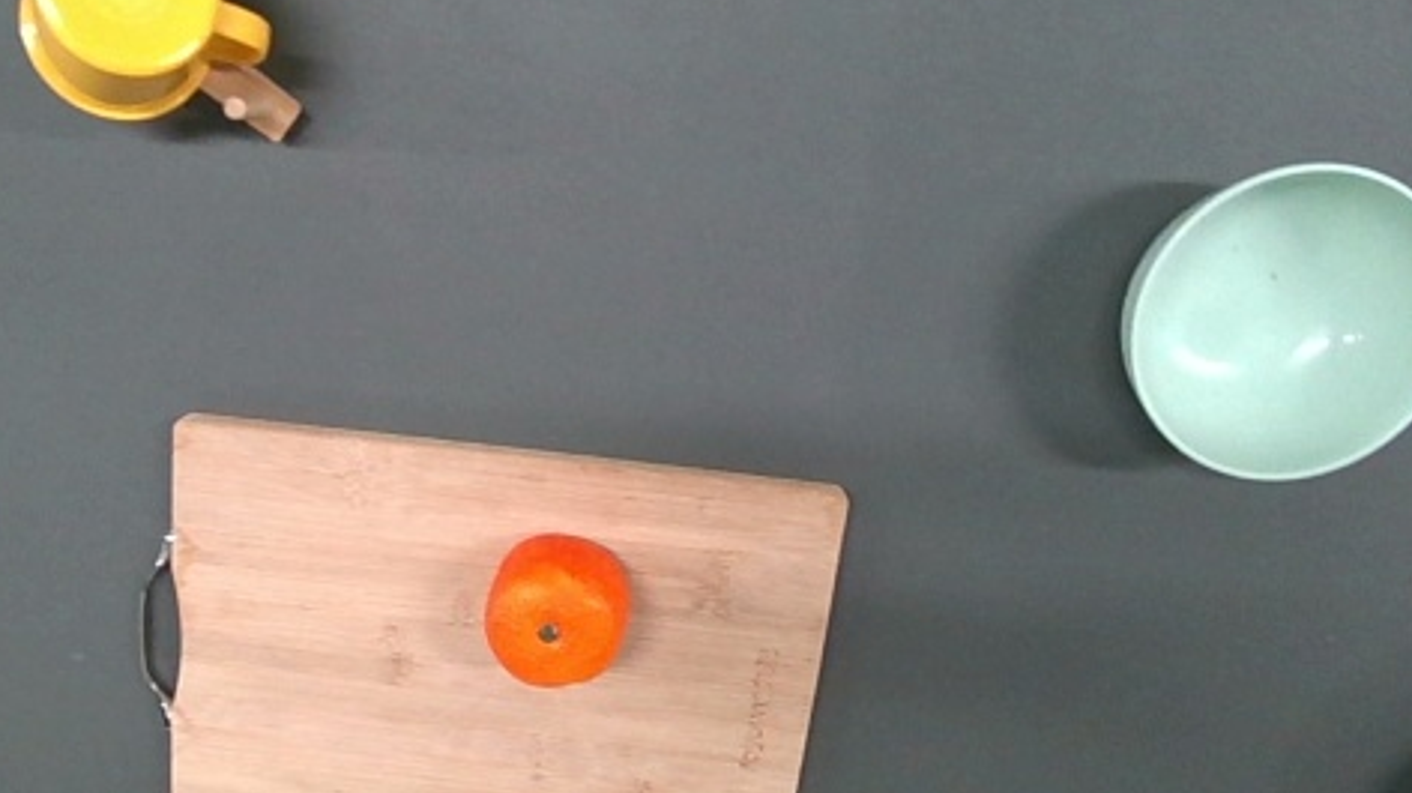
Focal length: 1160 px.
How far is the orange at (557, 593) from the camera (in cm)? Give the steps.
Physical size ~ 7.0 cm
Endpoints: (557, 534), (557, 683)
Apparent size = 683 - 534 = 149 px
Depth = focal length * physical size / apparent size = 1160 * 7.0 / 149 = 54.5 cm
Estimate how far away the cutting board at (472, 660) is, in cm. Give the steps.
Physical size ~ 32.5 cm
Endpoints: (182, 627), (812, 699)
Apparent size = sqrt((812 - 182)**2 + (699 - 627)**2) = 634 px
Depth = focal length * physical size / apparent size = 1160 * 32.5 / 634 = 59.5 cm
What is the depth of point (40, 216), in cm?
55.9
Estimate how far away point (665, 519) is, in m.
0.56
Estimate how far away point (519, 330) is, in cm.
55.8
